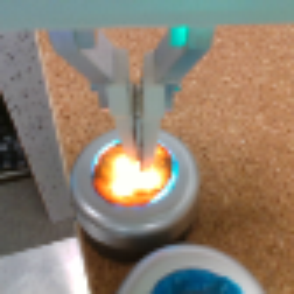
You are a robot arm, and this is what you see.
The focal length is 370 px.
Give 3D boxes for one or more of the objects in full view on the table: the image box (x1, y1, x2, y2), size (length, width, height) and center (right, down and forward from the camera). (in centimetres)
silver round metal container: [70, 130, 200, 252], [6.3, 5.6, 4.0], [-0.6, 2.8, 19.4] cm

